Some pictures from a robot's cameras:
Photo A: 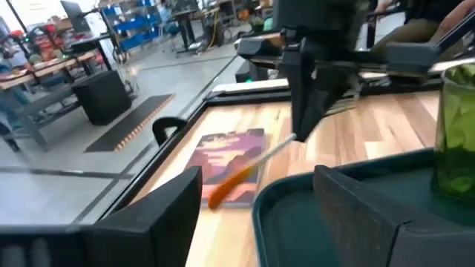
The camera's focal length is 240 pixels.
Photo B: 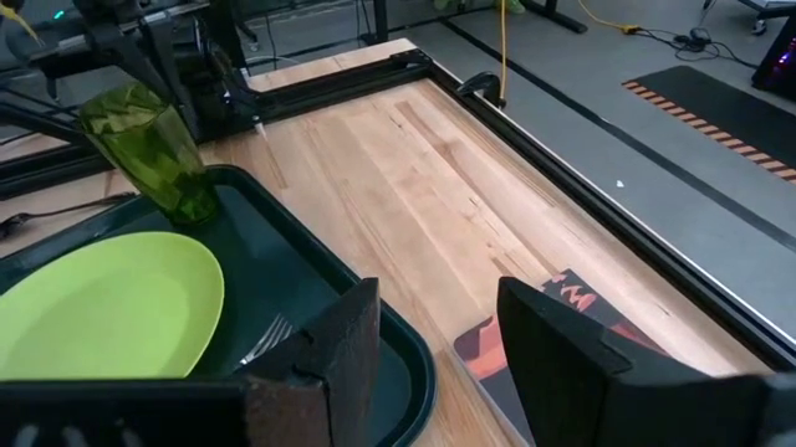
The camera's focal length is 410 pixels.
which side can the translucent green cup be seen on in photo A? right
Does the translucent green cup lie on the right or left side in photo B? left
